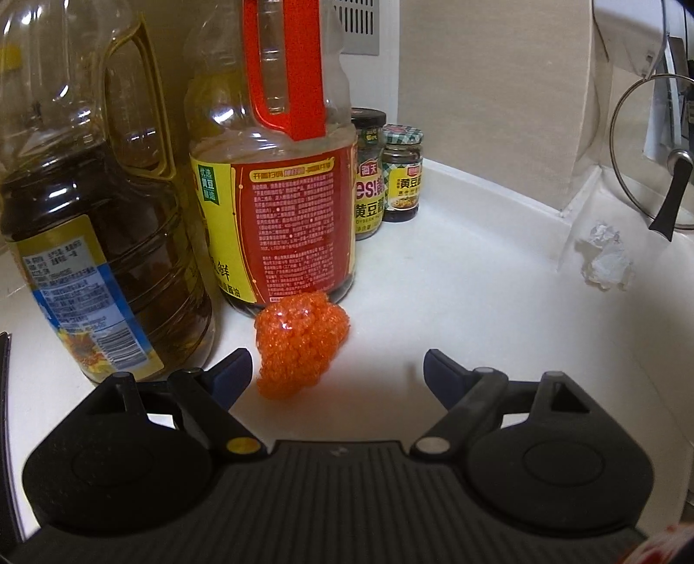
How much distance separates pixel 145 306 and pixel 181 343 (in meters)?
0.04

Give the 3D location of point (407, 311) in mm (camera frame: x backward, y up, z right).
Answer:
(-246, -28, 53)

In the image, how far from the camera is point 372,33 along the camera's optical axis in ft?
0.96

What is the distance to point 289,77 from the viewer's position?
139 millimetres

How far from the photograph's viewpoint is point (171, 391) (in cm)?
8.2

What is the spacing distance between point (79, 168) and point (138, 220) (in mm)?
41

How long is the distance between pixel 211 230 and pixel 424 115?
289mm

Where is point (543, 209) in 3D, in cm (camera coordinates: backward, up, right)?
(-27.6, 6.6, 20.6)

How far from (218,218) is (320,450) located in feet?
0.52

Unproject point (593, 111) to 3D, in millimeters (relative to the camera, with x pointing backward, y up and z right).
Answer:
(-239, 180, 281)

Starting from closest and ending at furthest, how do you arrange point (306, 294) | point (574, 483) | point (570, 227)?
point (574, 483) → point (306, 294) → point (570, 227)

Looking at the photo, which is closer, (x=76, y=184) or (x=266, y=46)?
(x=76, y=184)

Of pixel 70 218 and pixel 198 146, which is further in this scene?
pixel 198 146

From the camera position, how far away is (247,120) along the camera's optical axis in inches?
6.17

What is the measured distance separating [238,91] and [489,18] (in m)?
0.27

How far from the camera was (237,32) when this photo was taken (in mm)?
132

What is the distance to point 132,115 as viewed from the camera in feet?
0.41

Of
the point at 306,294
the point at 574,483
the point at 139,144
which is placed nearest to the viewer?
the point at 574,483

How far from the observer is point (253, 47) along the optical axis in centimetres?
13.6

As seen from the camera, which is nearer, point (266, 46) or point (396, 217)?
point (266, 46)

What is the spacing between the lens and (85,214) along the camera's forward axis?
104mm

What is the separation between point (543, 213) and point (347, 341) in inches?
9.15

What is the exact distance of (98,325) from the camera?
127mm
